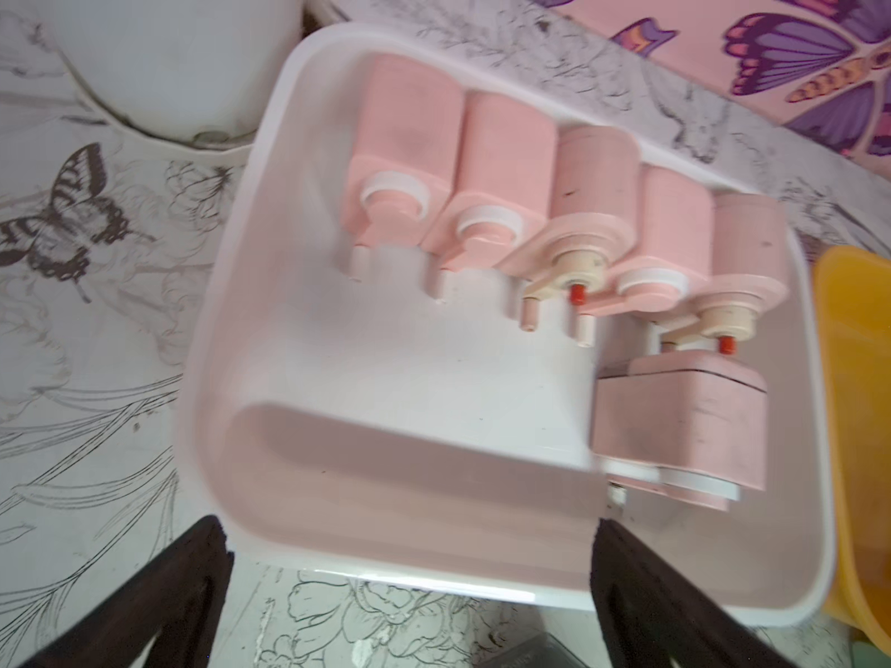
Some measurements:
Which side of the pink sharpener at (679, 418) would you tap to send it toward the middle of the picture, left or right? Right
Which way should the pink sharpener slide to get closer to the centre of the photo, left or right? Left
